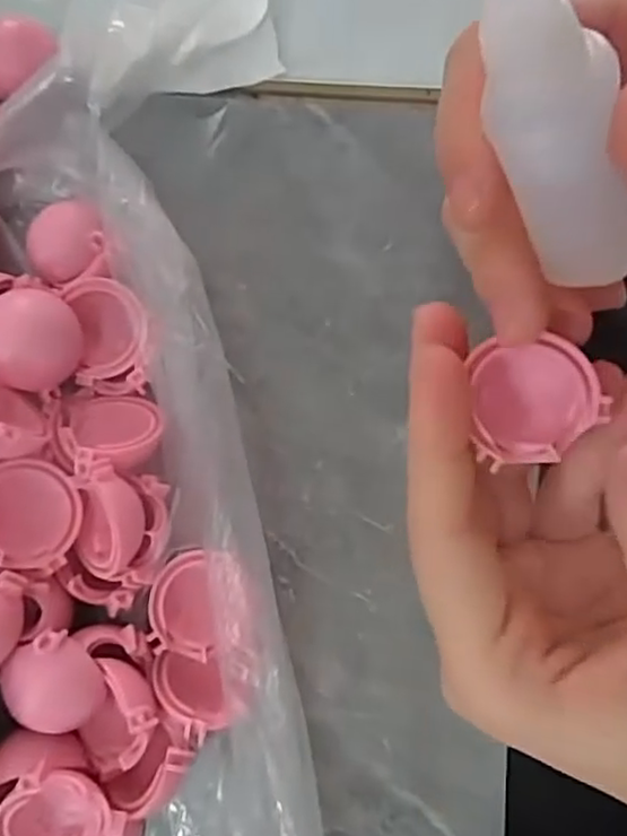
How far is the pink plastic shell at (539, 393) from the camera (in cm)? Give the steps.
Endpoints: (473, 402), (612, 402)
True size: about 3.1 cm
Apparent size = 612 - 473 = 139 px
Focal length: about 720 px
Depth = focal length * true size / apparent size = 720 * 3.1 / 139 = 16.1 cm
